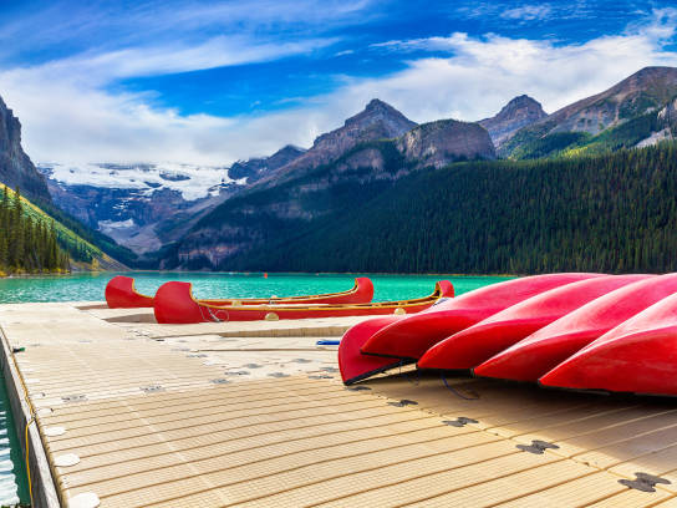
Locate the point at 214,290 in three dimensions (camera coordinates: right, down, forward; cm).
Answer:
(-1513, 452, 6310)

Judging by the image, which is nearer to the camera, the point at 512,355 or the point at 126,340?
the point at 512,355

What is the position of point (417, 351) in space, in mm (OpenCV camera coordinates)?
(899, 1115, 5915)

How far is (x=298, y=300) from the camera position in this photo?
21.0m

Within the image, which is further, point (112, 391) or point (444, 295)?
point (444, 295)

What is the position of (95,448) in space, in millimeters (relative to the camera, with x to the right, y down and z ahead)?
(-1738, 1393, 3677)

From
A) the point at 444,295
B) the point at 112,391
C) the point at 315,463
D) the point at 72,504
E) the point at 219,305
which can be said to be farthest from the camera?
the point at 444,295

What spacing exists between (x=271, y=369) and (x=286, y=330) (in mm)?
5926

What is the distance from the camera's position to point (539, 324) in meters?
5.33

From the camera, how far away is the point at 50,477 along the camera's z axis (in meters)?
3.28

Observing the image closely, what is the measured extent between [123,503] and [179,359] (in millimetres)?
5704

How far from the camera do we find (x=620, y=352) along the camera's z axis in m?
4.22

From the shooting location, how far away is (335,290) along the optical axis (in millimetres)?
59061

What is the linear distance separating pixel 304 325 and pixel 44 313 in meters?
10.1

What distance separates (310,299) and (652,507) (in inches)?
757

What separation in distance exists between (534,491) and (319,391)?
3.10 metres

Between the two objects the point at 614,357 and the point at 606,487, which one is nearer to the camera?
the point at 606,487

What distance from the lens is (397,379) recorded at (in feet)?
21.2

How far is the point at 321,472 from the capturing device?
3.18 meters

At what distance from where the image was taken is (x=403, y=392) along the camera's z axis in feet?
18.6

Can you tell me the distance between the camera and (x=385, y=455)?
139 inches

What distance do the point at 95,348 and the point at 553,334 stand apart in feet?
26.8

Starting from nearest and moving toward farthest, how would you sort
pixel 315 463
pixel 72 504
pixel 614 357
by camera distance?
1. pixel 72 504
2. pixel 315 463
3. pixel 614 357
